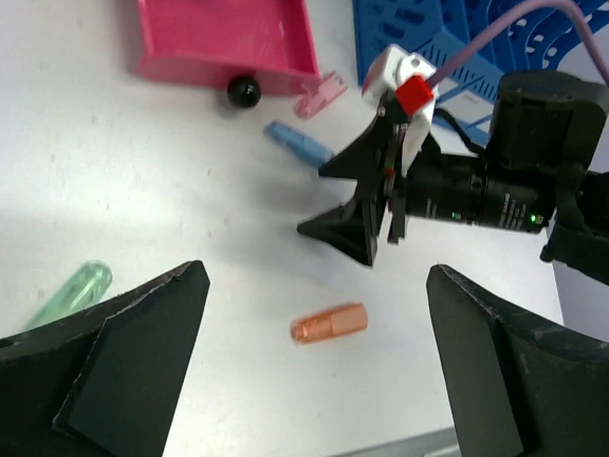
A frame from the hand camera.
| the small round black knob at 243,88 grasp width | 2.9 cm |
